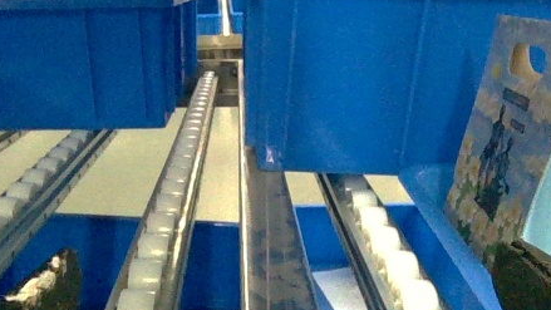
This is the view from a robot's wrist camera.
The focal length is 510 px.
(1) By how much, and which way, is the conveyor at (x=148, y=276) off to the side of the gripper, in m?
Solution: 0.08 meters to the left
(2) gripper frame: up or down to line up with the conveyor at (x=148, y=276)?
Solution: down
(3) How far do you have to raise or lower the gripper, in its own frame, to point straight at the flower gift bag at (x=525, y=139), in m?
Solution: 0.07 meters down
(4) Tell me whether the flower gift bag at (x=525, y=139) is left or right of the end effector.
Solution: right
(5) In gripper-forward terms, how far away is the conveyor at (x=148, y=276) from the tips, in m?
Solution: 0.17 meters
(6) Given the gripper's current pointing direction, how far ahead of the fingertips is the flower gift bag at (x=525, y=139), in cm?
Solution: 17 centimeters
